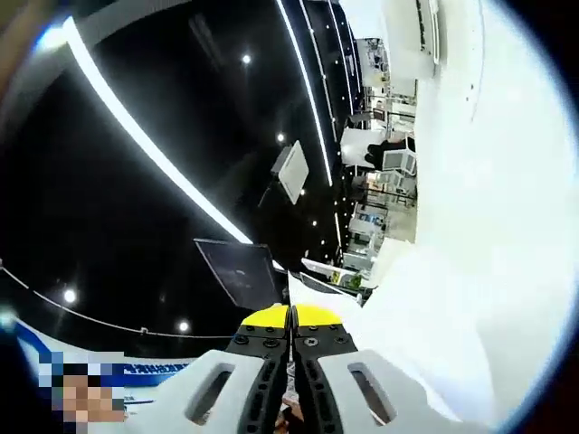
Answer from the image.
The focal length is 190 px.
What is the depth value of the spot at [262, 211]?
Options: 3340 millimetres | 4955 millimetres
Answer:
3340 millimetres
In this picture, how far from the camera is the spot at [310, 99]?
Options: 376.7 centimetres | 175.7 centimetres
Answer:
376.7 centimetres
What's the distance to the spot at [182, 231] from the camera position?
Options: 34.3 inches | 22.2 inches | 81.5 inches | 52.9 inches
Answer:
81.5 inches
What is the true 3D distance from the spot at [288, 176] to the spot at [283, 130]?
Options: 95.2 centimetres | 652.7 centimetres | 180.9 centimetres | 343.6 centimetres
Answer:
95.2 centimetres
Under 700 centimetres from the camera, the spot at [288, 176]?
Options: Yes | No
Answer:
Yes
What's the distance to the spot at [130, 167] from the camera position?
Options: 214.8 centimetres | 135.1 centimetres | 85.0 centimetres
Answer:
135.1 centimetres
